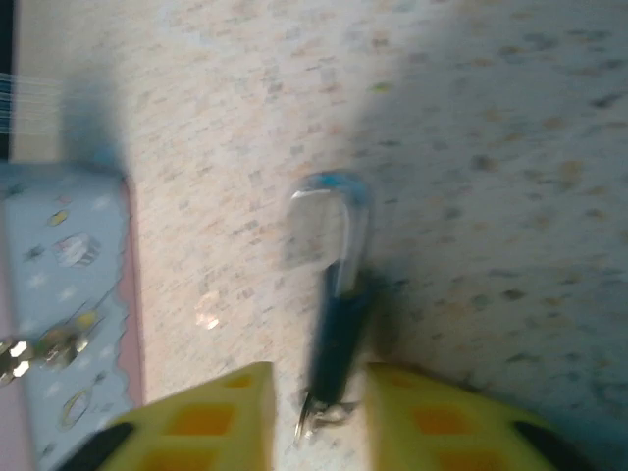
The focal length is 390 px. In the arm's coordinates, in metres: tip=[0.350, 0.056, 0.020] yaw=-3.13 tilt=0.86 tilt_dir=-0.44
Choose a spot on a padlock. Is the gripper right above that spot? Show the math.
Padlock: pixel (340, 324)
Going straight down, the gripper lands at: (321, 382)
Offset right in the picture ≈ 0.004 m
Offset up in the picture ≈ 0.015 m
Picture right, in the arm's axes = (cos(yaw), sin(yaw)) = (cos(-3.13), sin(-3.13)) = (-1.000, -0.012)
Picture up, in the arm's axes = (-sin(yaw), cos(yaw)) = (0.012, -1.000)
Move = offset right * picture right + offset up * picture up = 0.004 * (-1.000, -0.012) + 0.015 * (0.012, -1.000) = (-0.004, -0.015) m
Target = tip + move = (0.350, 0.056) + (-0.004, -0.015) = (0.346, 0.041) m
Length of the move = sqrt((-0.004)^2 + (-0.015)^2) = 0.016 m
Lined up (within 0.02 m)? 0.016 < 0.02, so yes
